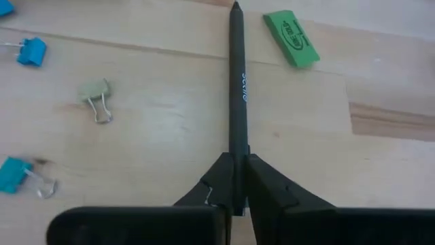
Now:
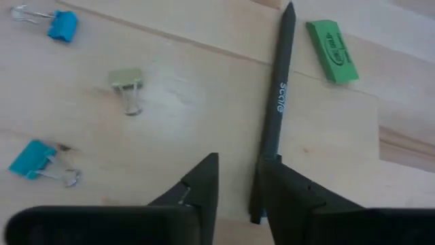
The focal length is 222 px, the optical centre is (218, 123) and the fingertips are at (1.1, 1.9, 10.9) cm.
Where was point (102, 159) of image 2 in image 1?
[77, 168]
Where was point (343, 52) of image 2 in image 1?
[301, 36]
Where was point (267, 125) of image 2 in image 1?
[234, 116]
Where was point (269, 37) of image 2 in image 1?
[225, 34]
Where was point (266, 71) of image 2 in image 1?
[226, 65]
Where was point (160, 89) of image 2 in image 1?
[128, 96]
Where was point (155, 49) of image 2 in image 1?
[120, 60]
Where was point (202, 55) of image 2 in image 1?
[163, 59]
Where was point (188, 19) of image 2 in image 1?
[147, 29]
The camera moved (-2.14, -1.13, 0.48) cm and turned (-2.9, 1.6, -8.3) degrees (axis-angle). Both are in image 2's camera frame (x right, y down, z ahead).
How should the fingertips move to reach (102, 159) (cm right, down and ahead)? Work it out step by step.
In image 1: (77, 168)
Lens distortion: small
Without the rotation = (77, 168) rotated by (2.9, -1.6, 8.3) degrees = (65, 136)
Shift in x = 65 - 102 = -37 px
Pixels from centre = 65 - 218 = -153 px
Depth = (focal length * move right - pixels from centre * move ahead) / shift = (222 * (-2.14) - (-153) * 0.48) / (-37) = (-475.08 - (-73.44)) / (-37) = -401.64 / (-37) = 10.9 cm
Right of the camera = (x - centre x) * depth / focal length = (102 - 218) * 10.9 / 222 = -5.7 cm
Down from the camera = (y - centre y) * depth / focal length = (159 - 123) * 10.9 / 222 = 1.8 cm
Offset = (right, down, depth) - fingertips = (-5.7, 1.8, 10.9) - (1.1, 1.9, 10.9) = (-6.8, -0.1, 0.0) cm
Is that point where the fingertips would close? no
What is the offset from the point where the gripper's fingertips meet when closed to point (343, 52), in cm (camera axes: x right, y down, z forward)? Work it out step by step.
In image 1: (301, 36)
Lens distortion: small
Without the rotation = (301, 36) rotated by (2.9, -1.6, 8.3) degrees = (308, 37)
Shift in x = 308 - 343 = -35 px
Pixels from centre = 308 - 218 = 90 px
Depth = (focal length * move right - pixels from centre * move ahead) / shift = (222 * (-2.14) - 90 * 0.48) / (-35) = (-475.08 - 43.2) / (-35) = -518.28 / (-35) = 14.8 cm
Right of the camera ≈ 8.5 cm
Down from the camera ≈ -4.8 cm
Offset = (right, down, depth) - fingertips = (8.5, -4.8, 14.8) - (1.1, 1.9, 10.9) = (7.4, -6.7, 3.9) cm
Is that point where the fingertips would close? no
